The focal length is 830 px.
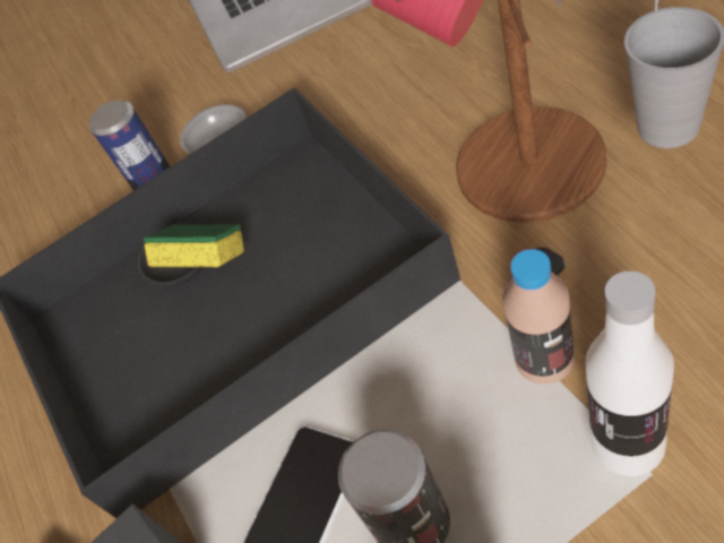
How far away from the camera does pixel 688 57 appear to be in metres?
0.728

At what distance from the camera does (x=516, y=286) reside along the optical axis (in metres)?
0.666

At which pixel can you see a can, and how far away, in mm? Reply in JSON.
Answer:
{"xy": [394, 489], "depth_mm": 602}

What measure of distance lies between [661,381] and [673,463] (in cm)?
14.6

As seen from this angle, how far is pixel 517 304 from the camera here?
67.1cm

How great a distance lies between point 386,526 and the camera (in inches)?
24.36

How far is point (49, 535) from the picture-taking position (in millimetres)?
790

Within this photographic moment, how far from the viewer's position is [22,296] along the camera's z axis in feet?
3.047

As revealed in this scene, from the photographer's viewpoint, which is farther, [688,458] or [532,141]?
[532,141]

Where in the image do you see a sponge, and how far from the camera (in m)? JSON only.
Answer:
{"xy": [194, 246], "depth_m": 0.848}

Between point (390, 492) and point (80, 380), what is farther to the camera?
point (80, 380)

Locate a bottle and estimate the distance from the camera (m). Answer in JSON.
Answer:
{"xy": [539, 319], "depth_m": 0.669}

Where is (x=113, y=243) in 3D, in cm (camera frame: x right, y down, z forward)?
(-28.4, -3.2, 95.3)

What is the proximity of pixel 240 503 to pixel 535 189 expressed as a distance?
0.430 metres

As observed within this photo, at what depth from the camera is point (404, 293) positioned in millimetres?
801

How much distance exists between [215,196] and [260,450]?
341mm

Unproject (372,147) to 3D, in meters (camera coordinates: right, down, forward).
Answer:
(0.013, -0.146, 0.982)

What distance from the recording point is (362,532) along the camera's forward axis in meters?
0.716

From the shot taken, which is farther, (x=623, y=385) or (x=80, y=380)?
(x=80, y=380)

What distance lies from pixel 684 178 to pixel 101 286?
2.118 ft
